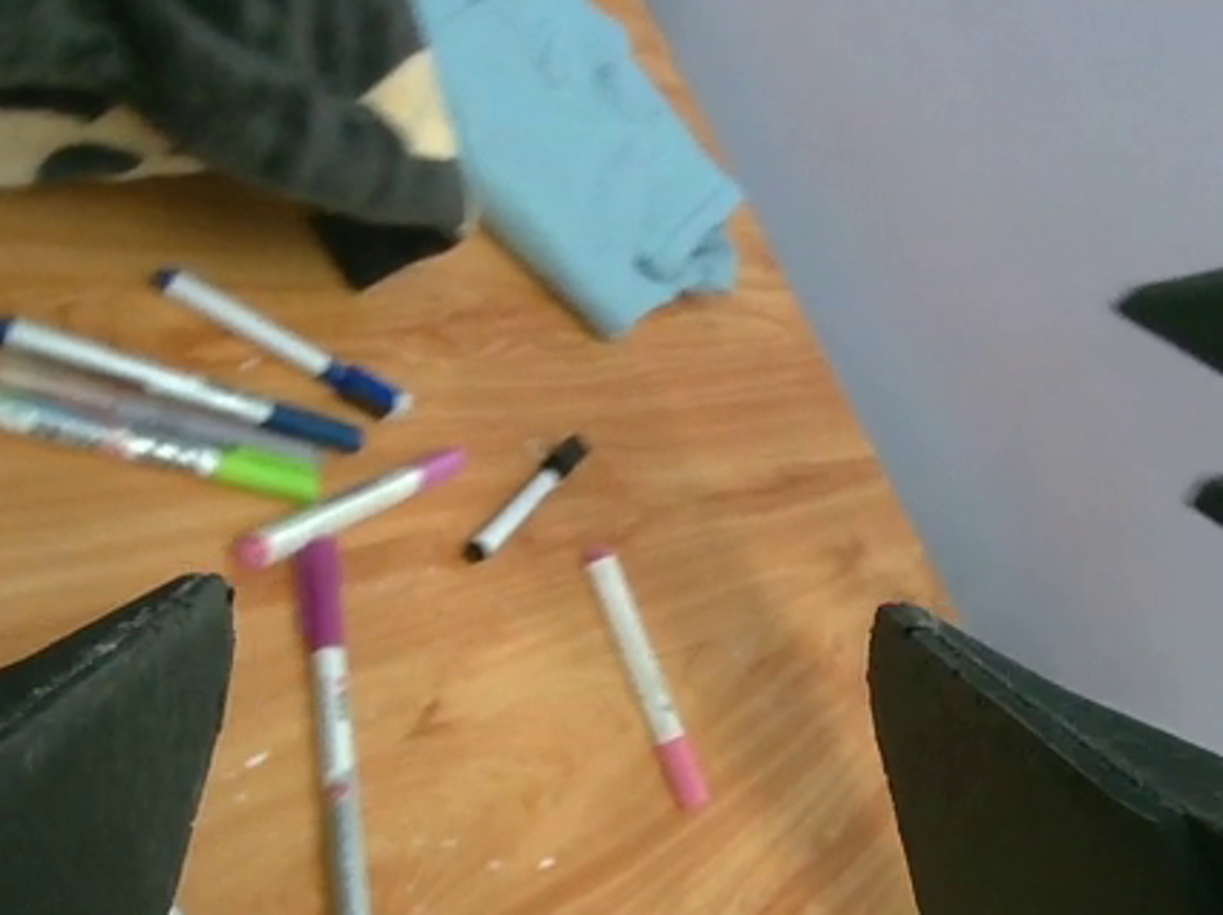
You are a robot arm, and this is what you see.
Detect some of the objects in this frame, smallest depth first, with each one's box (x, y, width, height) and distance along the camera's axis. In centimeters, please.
- pink marker: [233, 449, 233, 118], 38.1 cm
- blue marker: [153, 268, 259, 152], 44.6 cm
- pink marker: [587, 550, 121, 259], 49.0 cm
- black marker: [463, 434, 127, 130], 53.1 cm

